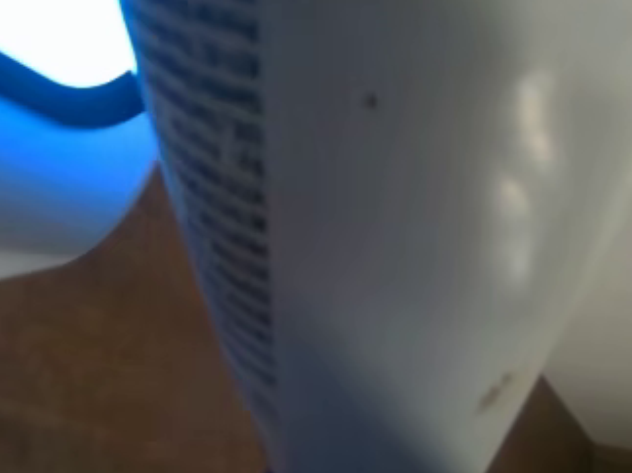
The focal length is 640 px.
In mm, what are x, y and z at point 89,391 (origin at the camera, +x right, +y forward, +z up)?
(-60, 177, -41)

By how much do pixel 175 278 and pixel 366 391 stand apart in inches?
5.71

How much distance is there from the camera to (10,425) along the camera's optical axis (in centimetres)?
15.9

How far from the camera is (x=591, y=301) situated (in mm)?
376

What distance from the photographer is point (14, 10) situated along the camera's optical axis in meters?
0.09

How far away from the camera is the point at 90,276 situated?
177 mm

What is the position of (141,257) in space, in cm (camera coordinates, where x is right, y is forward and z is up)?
(-5.0, 19.1, -0.6)

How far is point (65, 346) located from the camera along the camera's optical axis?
0.17 m

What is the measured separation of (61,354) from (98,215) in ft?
0.24

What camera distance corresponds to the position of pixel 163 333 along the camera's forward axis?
19.8cm

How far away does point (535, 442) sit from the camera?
539 millimetres

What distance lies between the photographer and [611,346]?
42.9 cm

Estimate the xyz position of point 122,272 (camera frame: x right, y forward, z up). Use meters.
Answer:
(-0.054, 0.185, -0.010)

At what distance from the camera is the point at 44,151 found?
0.316 ft
